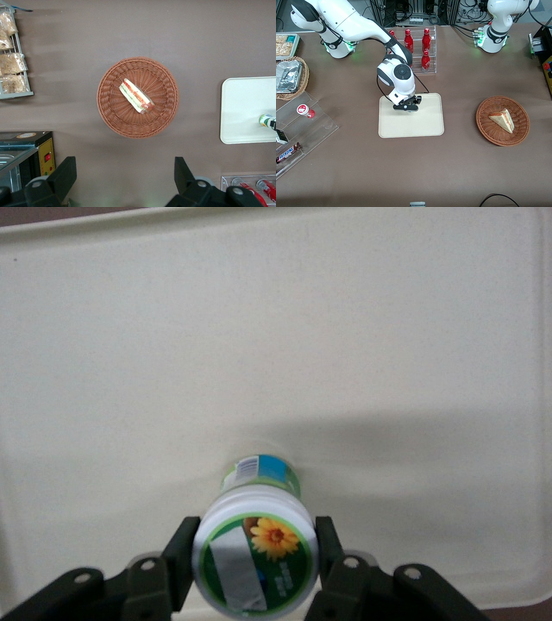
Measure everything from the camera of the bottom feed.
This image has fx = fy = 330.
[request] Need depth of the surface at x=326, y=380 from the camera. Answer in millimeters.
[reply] roughly 211 mm
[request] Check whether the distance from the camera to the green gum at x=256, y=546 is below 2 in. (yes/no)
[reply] no
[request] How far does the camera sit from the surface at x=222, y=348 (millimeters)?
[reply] roughly 210 mm
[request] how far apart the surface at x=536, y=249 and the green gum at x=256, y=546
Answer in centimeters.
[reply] roughly 23.2 cm
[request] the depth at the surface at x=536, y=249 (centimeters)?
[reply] roughly 19.7 cm
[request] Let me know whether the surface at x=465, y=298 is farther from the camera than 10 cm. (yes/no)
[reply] yes
